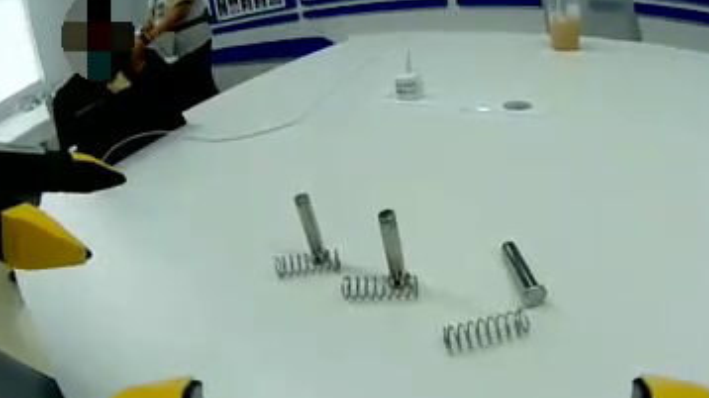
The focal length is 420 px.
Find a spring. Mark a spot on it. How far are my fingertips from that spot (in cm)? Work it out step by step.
Where the fingertips would meet: pixel (431, 378), depth ≈ 12.5 cm
Spring: pixel (502, 327), depth ≈ 24.4 cm
Ahead = object depth - fingertip depth = 24.4 - 12.5 = 11.9 cm
Right of the fingertips ≈ 4.7 cm
Down from the fingertips ≈ 2.4 cm
Distance = sqrt(ahead^2 + right^2 + down^2) = sqrt(11.9^2 + 4.7^2 + 2.4^2) = 13.0 cm
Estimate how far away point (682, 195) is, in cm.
33.6
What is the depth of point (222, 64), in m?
3.654
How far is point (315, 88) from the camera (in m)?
0.787
